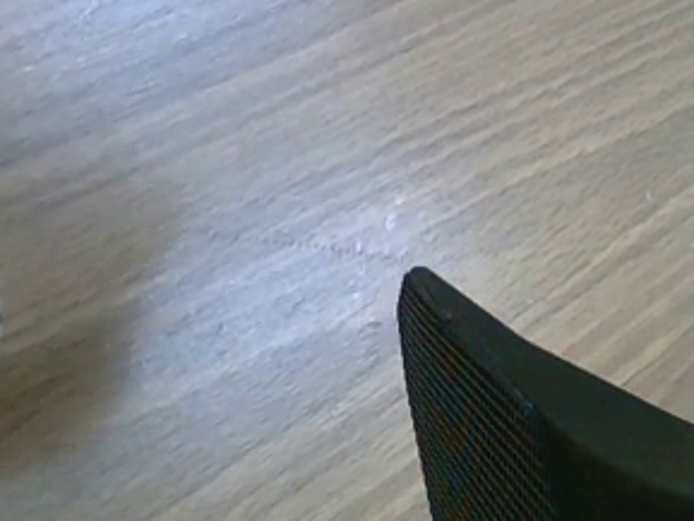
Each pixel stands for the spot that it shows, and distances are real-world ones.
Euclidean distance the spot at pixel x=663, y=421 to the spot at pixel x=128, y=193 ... 4.5 inches
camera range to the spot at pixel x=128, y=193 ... 7.0 inches
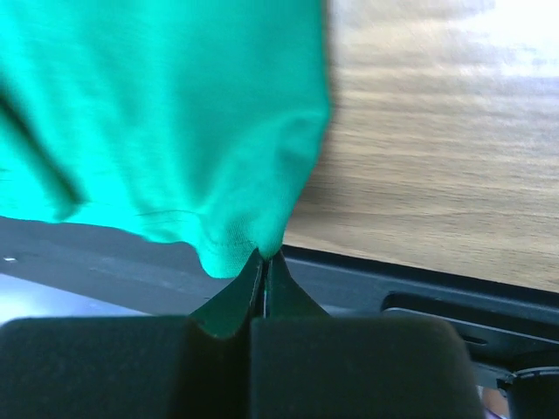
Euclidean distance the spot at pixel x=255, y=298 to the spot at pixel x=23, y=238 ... 11.1 inches
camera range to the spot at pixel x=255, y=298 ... 3.6 inches
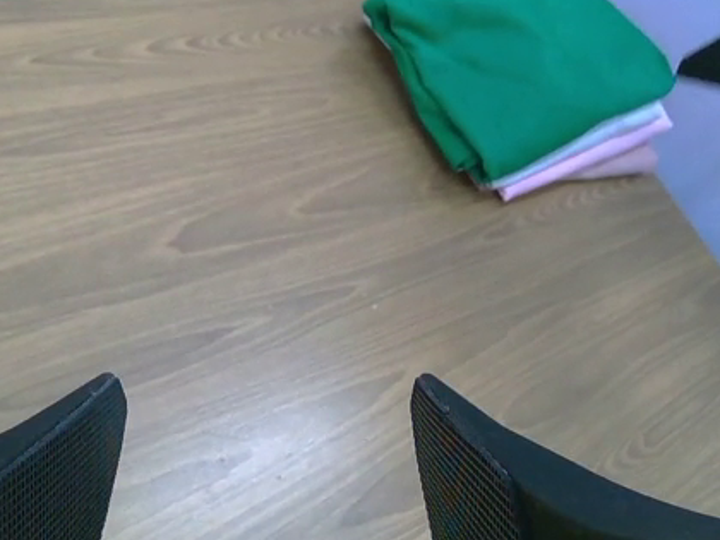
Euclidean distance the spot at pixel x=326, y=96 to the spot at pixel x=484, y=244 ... 7.3 inches
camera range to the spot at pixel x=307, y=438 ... 16.8 inches
